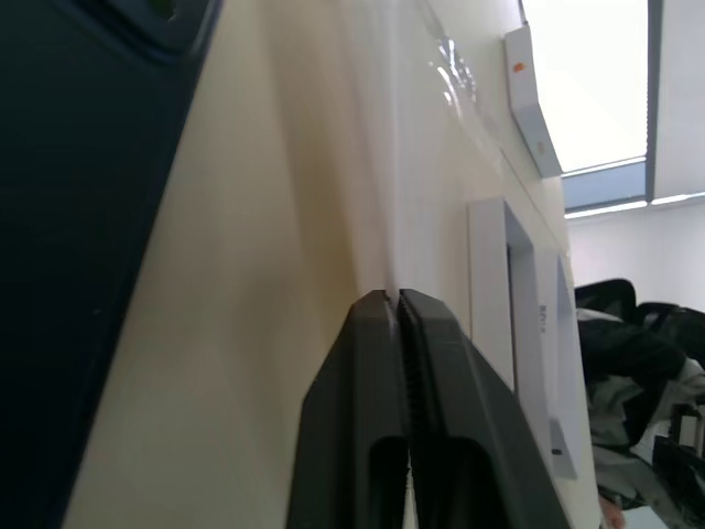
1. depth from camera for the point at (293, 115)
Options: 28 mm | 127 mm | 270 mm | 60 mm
127 mm
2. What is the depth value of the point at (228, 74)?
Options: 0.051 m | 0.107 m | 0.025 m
0.107 m
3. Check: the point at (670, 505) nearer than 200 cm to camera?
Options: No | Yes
Yes
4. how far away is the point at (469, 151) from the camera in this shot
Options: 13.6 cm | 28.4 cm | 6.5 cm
28.4 cm
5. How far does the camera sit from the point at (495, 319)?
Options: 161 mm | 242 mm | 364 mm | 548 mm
242 mm
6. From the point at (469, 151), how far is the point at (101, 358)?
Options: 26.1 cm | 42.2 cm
26.1 cm
